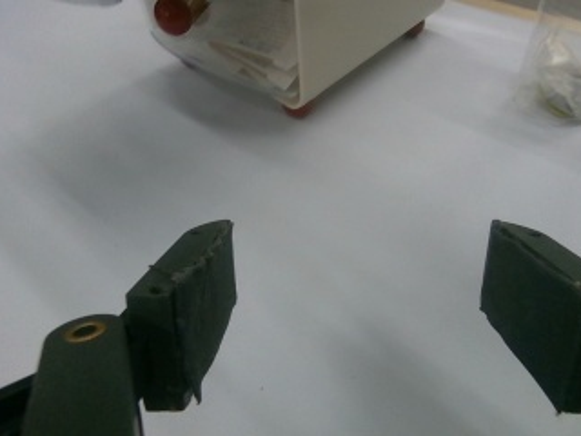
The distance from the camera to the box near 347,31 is 20.0 cm.
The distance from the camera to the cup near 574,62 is 18.5 cm.
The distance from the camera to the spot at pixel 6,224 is 18.9 cm.
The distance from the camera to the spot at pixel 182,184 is 19.8 cm.
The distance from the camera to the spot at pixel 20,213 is 19.3 cm.
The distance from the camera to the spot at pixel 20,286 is 16.7 cm.
